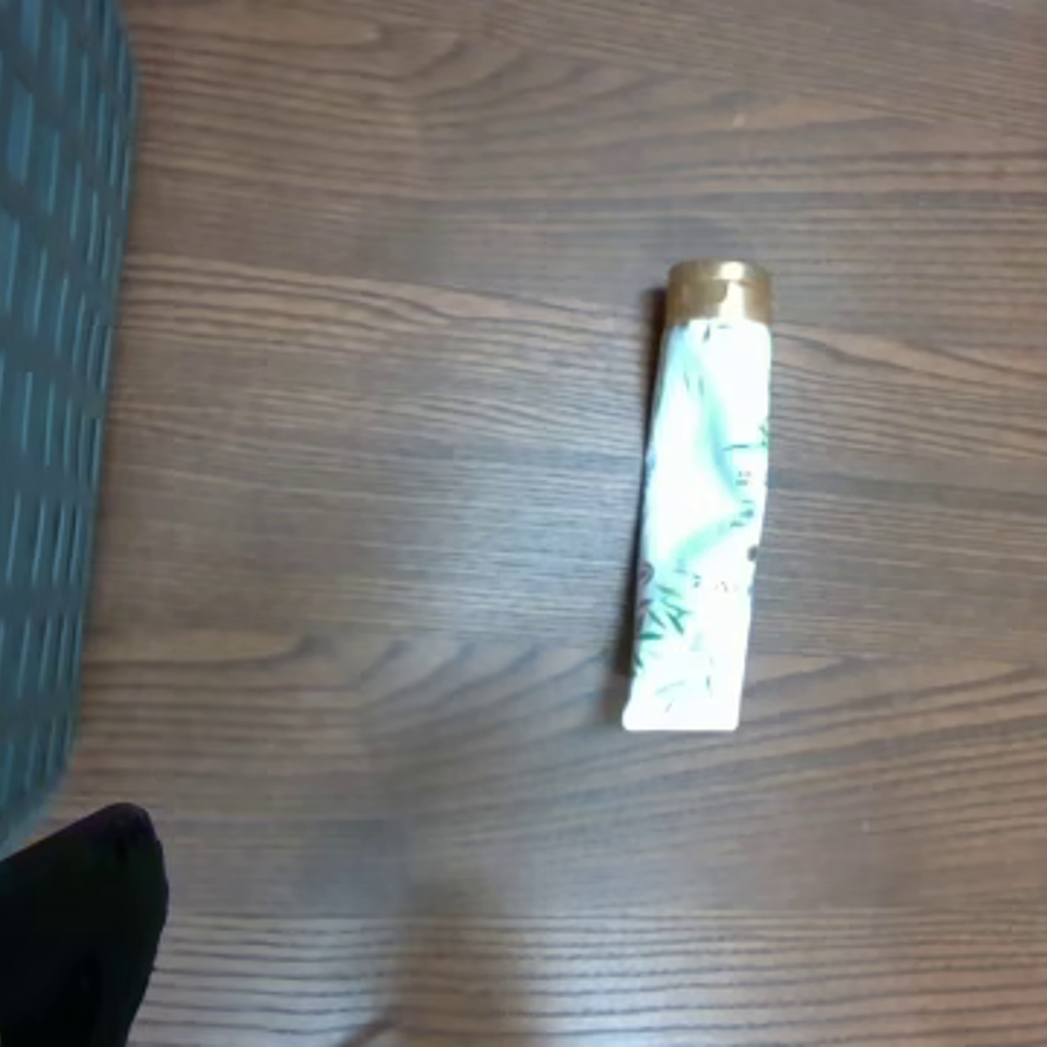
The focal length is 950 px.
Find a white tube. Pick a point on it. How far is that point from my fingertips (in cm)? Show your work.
Where the fingertips would meet: pixel (635, 860), depth ≈ 9.5 cm
White tube: pixel (708, 446), depth ≈ 41.9 cm
Ahead = object depth - fingertip depth = 41.9 - 9.5 = 32.4 cm
Right of the fingertips ≈ 2.9 cm
Down from the fingertips ≈ -6.9 cm
Distance = sqrt(ahead^2 + right^2 + down^2) = sqrt(32.4^2 + 2.9^2 + (-6.9)^2) = 33.3 cm
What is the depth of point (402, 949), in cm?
41.5
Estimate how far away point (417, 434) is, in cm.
43.1
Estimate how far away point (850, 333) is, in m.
0.48
